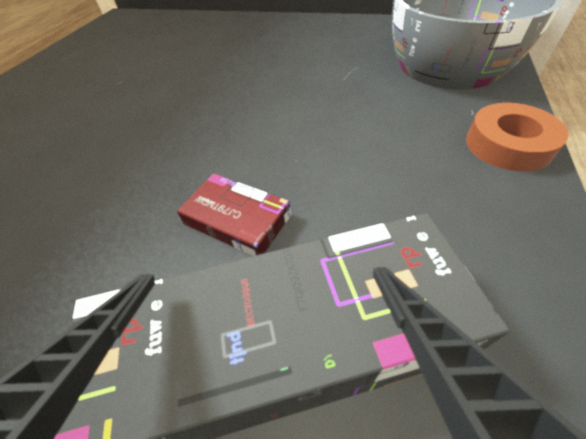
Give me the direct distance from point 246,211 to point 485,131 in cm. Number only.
19.6

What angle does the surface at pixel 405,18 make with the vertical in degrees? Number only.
3

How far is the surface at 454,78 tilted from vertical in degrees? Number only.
24

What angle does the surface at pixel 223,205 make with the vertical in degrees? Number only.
90

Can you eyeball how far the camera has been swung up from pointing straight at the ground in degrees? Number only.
39

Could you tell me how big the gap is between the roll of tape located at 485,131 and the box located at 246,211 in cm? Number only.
16.1

